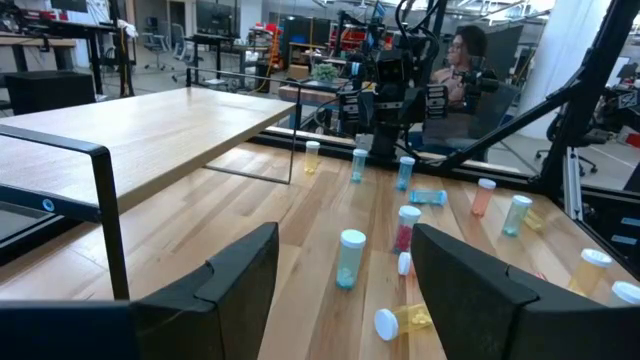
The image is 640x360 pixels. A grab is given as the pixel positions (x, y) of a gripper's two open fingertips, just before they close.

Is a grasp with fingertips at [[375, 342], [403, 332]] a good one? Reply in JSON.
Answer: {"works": true}

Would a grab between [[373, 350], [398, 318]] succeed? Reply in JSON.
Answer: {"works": true}

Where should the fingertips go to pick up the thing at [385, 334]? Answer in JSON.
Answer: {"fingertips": [[349, 320], [420, 342]]}

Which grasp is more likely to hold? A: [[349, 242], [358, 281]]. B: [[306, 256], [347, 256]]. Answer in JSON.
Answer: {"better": "A", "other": "finger_hits_object"}

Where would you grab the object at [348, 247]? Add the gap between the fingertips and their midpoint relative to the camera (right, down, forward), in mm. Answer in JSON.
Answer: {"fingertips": [[328, 255], [370, 264]], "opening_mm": 46, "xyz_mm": [29, 83, 348]}

